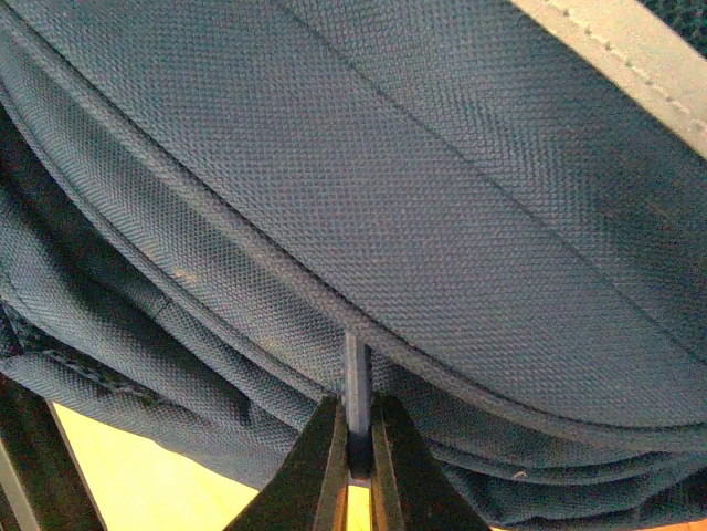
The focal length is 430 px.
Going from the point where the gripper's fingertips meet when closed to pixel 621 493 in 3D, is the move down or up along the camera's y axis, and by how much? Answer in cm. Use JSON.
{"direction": "down", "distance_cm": 2.4}

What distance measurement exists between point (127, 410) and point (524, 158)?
0.12m

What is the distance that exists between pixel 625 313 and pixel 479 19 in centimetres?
5.5

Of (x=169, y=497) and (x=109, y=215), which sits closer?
(x=109, y=215)

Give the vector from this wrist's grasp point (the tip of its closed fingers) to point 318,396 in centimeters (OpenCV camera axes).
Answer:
(-0.9, -0.4, 0.3)

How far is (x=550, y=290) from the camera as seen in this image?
0.07 metres

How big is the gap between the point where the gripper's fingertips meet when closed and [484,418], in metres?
0.03

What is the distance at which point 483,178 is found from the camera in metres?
0.07

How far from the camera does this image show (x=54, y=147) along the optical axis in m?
0.10

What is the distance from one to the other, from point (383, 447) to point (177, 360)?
68mm

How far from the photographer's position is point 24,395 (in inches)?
7.12

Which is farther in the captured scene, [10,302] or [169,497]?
[169,497]

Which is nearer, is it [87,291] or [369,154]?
[369,154]

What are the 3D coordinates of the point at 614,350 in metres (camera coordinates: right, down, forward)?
(0.046, 0.015, 0.075)

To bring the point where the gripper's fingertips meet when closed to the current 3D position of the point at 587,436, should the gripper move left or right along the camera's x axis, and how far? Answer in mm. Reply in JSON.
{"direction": "right", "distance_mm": 43}

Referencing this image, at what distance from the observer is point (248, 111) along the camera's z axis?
77 mm

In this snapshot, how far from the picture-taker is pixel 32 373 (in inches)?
4.80

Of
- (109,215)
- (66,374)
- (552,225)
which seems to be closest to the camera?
(552,225)

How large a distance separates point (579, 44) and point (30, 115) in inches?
4.37

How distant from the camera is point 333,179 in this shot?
0.08 meters

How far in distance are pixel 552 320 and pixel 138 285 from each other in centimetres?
10.1

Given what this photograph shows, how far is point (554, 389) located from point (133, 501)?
0.18 metres

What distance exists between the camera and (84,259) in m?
0.12

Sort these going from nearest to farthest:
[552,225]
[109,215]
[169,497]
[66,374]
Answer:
[552,225] < [109,215] < [66,374] < [169,497]

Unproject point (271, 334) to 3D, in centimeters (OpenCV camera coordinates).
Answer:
(-1.8, 1.5, 9.6)

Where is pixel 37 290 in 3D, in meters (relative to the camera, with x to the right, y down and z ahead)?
(-0.080, 0.006, 0.108)

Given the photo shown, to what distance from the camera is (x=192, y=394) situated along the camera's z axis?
0.11 m
